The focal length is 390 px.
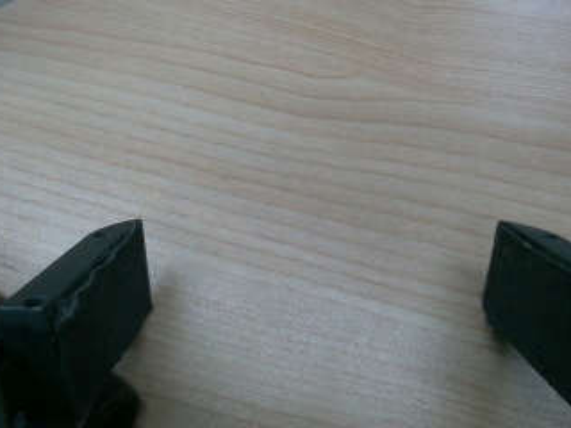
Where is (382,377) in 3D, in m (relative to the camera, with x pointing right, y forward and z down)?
(0.022, 0.089, 0.037)

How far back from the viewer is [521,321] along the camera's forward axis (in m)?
0.074

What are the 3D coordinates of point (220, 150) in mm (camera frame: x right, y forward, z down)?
(-20, 120, -20)

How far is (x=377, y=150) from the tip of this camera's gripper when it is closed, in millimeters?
34

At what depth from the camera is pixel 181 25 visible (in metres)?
0.148

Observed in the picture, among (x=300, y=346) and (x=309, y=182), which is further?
(x=309, y=182)

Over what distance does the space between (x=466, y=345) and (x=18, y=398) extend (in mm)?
90

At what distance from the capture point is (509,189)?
0.369 feet

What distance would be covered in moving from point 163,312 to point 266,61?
9.3 cm

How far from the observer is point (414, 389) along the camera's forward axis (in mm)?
87

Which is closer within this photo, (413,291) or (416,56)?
(413,291)

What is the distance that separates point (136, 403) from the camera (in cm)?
8.5

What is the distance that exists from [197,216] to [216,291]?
2.3 centimetres

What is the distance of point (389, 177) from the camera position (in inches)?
4.51

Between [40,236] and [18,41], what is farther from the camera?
[18,41]

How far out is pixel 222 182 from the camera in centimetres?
11.4

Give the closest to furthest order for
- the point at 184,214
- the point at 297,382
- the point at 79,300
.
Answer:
1. the point at 79,300
2. the point at 297,382
3. the point at 184,214

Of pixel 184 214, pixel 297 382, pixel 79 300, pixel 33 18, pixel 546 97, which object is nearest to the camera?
pixel 79 300

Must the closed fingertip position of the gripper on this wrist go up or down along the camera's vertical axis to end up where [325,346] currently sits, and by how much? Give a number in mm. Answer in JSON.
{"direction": "down", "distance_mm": 25}

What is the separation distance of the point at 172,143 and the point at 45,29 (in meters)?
0.080

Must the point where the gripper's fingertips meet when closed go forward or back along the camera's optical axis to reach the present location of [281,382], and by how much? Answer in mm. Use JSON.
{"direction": "back", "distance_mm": 24}

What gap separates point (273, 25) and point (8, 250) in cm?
11.7

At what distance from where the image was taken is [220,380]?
0.289ft

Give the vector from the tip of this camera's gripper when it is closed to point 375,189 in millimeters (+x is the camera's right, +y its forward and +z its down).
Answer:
(18, 0, -13)

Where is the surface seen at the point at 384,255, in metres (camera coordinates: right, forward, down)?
(0.026, 0.103, 0.011)

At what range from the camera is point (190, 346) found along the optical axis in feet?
0.301

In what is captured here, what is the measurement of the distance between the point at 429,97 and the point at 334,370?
3.66 inches
